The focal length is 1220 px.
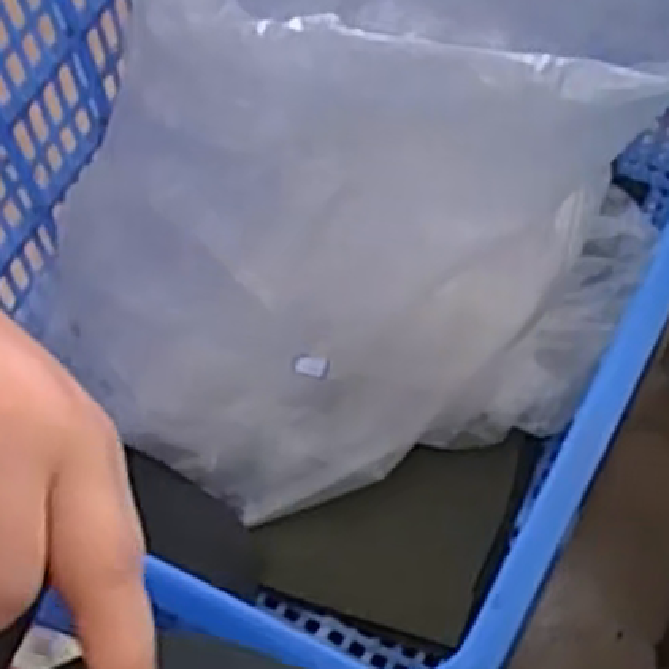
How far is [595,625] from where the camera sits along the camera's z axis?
104.4 cm

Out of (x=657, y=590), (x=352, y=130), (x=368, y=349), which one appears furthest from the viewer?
(x=657, y=590)

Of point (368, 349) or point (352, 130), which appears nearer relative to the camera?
point (352, 130)

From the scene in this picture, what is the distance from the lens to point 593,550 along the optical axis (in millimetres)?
1083

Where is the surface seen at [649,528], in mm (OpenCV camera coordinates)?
(280, 173, 1075)

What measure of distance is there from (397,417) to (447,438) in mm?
41

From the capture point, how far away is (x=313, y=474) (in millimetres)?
786

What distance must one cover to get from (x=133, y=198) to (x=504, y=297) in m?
0.234

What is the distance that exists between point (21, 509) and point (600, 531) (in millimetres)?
872

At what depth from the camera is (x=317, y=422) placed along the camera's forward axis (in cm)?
81.6

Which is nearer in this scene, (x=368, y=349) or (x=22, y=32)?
(x=22, y=32)

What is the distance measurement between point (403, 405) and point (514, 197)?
0.552ft

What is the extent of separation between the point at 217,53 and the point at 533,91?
0.177m

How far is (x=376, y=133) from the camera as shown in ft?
2.192

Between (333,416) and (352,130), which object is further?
(333,416)

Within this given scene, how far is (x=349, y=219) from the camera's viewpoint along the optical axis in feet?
2.371

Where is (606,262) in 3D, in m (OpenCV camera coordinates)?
(0.187, -0.050, 0.834)

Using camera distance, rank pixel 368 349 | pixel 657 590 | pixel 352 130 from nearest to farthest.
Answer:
pixel 352 130 → pixel 368 349 → pixel 657 590

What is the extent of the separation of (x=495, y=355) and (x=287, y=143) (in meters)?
0.202

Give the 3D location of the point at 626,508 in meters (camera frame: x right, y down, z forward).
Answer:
(0.265, 0.157, 1.094)

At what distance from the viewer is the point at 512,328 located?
2.541ft

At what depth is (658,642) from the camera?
1.026m

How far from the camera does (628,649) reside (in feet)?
3.376
